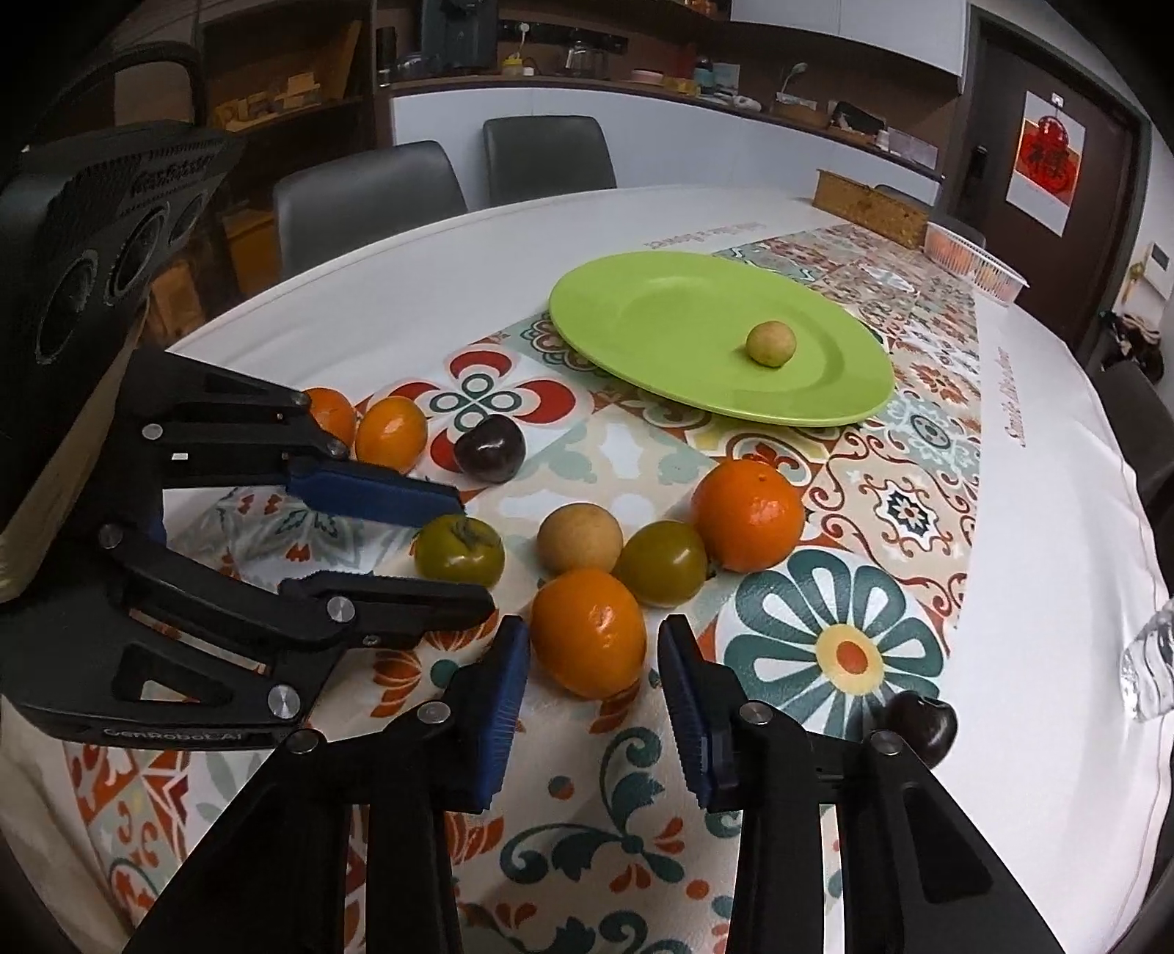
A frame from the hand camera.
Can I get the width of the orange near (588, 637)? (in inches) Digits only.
1.2
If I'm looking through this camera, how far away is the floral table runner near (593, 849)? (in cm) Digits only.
9.6
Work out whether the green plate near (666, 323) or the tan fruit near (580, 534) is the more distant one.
green plate
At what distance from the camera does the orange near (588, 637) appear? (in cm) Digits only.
10.8
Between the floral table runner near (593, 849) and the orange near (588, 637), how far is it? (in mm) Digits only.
61
